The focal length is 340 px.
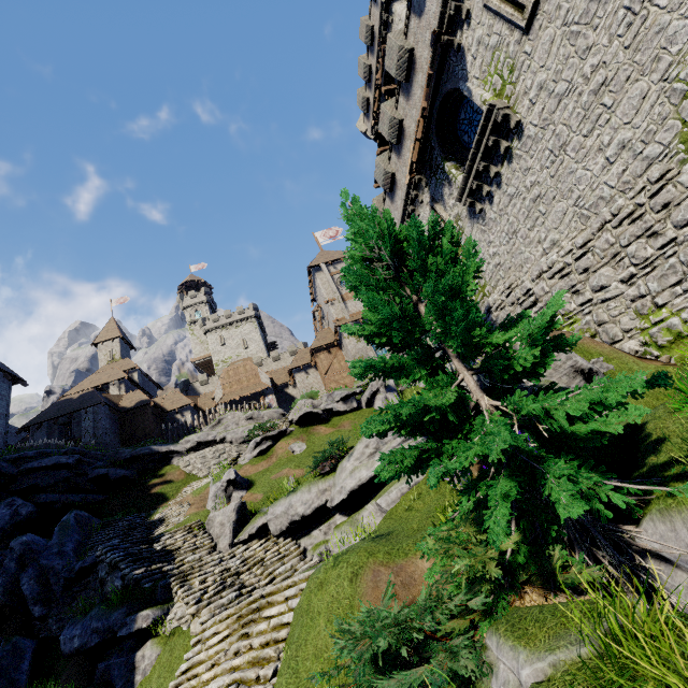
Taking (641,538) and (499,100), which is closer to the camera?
(641,538)

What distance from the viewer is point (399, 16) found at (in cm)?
2491

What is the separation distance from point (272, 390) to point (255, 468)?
1933 cm

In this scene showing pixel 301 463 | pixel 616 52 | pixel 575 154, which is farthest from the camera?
pixel 301 463

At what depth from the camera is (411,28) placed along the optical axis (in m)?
15.3

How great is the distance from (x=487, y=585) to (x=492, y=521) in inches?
38.2

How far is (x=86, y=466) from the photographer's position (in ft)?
76.1

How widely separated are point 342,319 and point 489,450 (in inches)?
1338

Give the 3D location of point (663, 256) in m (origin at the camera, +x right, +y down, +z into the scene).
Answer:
(8.25, -2.26, 8.88)

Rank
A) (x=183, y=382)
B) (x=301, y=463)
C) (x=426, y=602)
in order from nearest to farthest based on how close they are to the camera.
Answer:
1. (x=426, y=602)
2. (x=301, y=463)
3. (x=183, y=382)

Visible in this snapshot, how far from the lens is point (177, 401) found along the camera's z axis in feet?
128

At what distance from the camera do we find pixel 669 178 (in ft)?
28.0

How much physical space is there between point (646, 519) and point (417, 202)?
1904 centimetres

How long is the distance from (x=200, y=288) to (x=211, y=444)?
5616 centimetres

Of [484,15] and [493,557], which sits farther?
[484,15]

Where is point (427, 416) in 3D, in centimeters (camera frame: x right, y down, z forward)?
(122, 106, 502)

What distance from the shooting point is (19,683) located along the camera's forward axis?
11680 mm

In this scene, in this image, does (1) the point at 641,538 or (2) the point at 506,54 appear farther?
(2) the point at 506,54

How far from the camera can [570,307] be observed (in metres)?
11.8

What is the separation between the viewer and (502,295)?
1530 cm

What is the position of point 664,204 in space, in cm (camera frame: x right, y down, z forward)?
(811, -352, 870)

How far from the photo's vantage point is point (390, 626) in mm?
4254

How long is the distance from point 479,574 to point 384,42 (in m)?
35.5
